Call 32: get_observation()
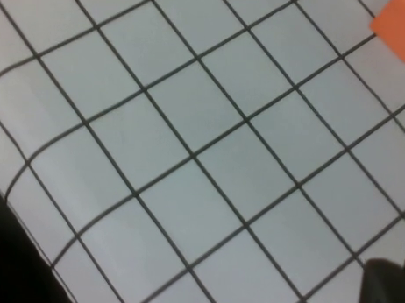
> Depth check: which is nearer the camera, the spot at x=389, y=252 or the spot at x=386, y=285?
spot at x=386, y=285
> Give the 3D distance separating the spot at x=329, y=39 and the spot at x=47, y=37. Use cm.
18.0
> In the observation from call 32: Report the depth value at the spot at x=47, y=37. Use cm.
31.0
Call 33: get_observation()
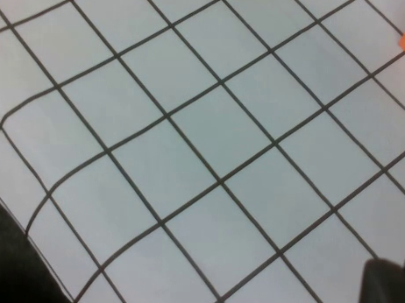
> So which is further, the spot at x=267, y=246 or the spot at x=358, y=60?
spot at x=358, y=60
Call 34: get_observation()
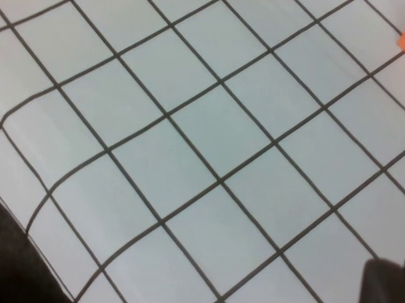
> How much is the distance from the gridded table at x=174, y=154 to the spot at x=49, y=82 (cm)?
8.2
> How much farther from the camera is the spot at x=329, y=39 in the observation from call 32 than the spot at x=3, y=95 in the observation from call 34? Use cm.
5.9
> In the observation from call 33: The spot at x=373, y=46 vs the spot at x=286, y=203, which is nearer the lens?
spot at x=286, y=203
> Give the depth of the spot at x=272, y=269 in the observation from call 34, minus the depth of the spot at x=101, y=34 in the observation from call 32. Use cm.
-4.5
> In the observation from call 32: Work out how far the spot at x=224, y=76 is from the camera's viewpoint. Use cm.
32.6
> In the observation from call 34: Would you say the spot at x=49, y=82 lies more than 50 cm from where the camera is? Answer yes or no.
No
